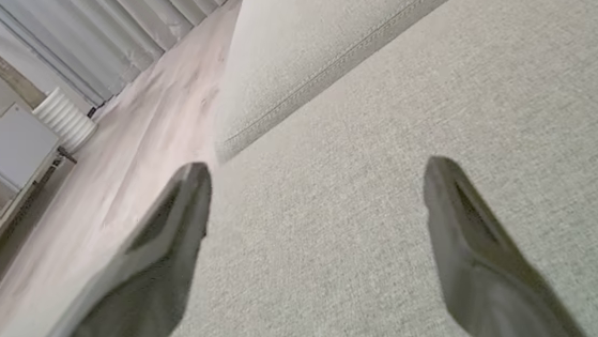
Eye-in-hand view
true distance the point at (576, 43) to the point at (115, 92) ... 165.3in
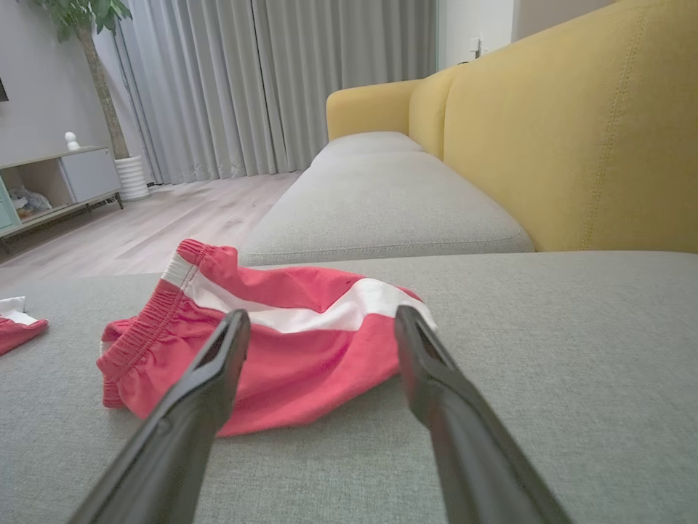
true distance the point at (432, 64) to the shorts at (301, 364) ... 148.5in
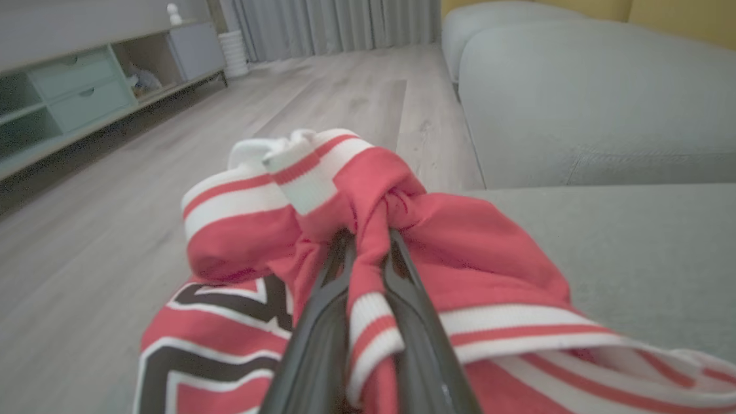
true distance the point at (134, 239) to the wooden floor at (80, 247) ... 7.0in
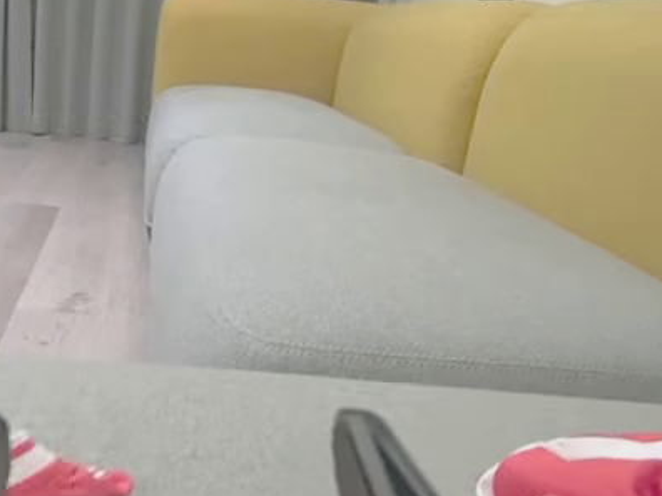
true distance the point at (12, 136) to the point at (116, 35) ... 24.9in
